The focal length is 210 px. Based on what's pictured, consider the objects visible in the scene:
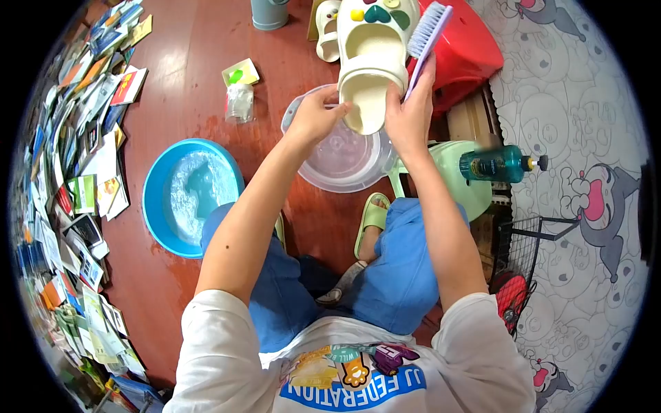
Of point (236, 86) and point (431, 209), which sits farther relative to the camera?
point (236, 86)

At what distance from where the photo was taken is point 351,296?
0.50 meters

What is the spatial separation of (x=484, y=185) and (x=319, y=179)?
0.53 m

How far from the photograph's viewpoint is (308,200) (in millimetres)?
740

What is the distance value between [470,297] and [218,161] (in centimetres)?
72.6

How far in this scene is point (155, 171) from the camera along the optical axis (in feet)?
1.63

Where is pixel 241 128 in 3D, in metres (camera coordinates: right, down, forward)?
(-0.331, -0.306, 0.676)

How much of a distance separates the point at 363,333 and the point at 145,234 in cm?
92.3

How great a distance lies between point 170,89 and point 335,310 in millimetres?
1049

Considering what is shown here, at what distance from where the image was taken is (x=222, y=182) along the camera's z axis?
609 mm

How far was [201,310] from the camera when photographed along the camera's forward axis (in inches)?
7.30

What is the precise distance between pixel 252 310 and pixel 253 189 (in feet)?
0.73

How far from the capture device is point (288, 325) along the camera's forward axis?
0.38 metres

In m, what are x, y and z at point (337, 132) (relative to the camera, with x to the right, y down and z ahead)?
(0.016, -0.284, 0.720)

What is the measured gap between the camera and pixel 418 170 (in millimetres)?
271

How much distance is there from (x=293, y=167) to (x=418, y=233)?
0.776 feet

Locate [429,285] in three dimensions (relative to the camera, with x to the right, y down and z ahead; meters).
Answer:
(0.184, 0.137, 0.354)

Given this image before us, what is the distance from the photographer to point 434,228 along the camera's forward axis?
0.28 meters

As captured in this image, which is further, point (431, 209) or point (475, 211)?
point (475, 211)

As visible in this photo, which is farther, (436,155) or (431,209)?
(436,155)

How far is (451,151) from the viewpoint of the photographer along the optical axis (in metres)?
0.50
